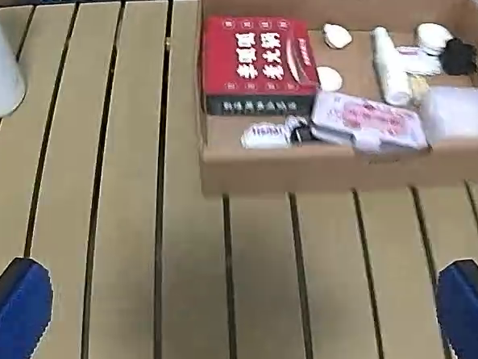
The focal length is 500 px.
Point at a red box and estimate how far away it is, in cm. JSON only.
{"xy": [258, 73], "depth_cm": 46.8}
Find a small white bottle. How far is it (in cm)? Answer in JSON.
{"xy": [388, 76], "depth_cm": 48.9}
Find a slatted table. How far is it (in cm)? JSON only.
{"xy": [117, 257], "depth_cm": 39.5}
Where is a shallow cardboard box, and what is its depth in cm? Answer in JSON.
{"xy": [367, 169], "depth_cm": 40.9}
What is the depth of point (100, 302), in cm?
37.1
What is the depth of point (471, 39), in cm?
51.8
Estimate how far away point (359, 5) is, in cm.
52.9
